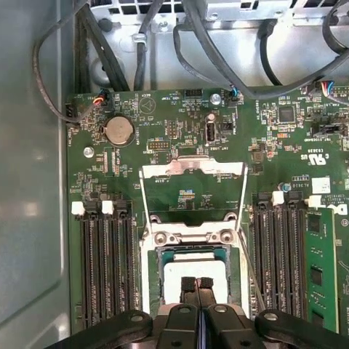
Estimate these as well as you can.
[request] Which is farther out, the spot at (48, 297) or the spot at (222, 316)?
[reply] the spot at (48, 297)
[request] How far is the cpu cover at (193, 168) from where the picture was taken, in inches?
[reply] 8.2 in
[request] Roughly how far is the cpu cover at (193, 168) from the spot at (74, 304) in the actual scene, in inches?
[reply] 5.1 in
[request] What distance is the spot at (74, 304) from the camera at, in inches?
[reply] 8.1 in
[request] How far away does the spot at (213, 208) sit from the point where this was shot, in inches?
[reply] 8.2 in
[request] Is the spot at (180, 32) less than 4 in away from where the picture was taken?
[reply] nope
